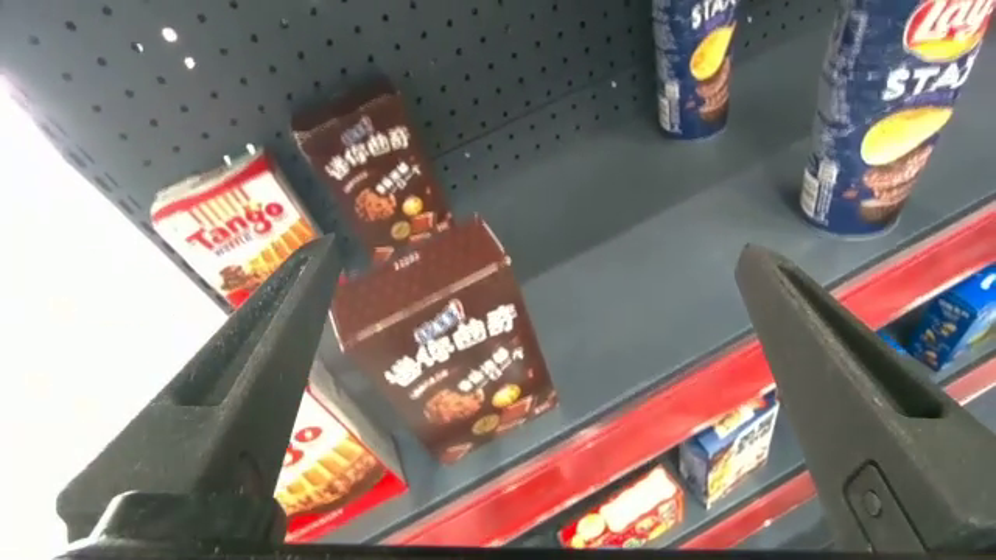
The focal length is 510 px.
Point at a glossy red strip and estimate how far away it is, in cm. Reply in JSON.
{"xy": [514, 503], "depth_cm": 33.2}
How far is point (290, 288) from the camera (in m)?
0.102
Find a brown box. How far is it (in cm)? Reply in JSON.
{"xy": [430, 318], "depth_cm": 24.8}
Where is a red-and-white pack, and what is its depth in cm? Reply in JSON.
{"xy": [229, 218], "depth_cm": 40.7}
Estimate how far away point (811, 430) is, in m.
0.095
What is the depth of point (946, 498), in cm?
6.5
